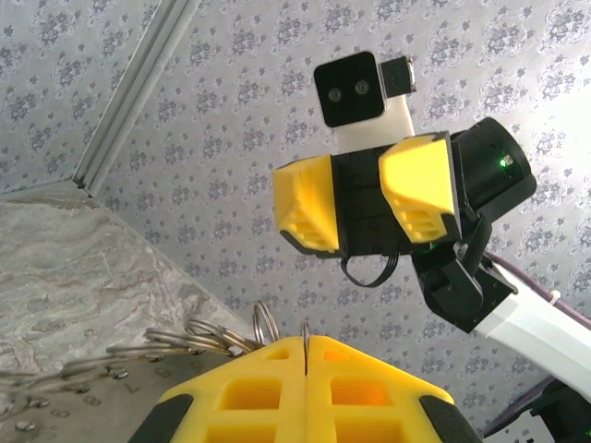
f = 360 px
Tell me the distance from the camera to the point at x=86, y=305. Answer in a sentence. In this image, the depth of the point at x=86, y=305 is roughly 544 millimeters.
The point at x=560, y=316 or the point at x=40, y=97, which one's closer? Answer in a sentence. Of the point at x=560, y=316 and the point at x=40, y=97, the one nearer the lens is the point at x=560, y=316.
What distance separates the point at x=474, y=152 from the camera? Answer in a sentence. Relative to the camera, the point at x=474, y=152 sits at a depth of 270 millimeters.
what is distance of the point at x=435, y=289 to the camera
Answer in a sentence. By my estimate, the point at x=435, y=289 is 289 millimeters from the camera.
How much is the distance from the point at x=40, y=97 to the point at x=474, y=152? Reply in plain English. Straight-line distance, the point at x=40, y=97 to the point at x=474, y=152: 619 millimeters.
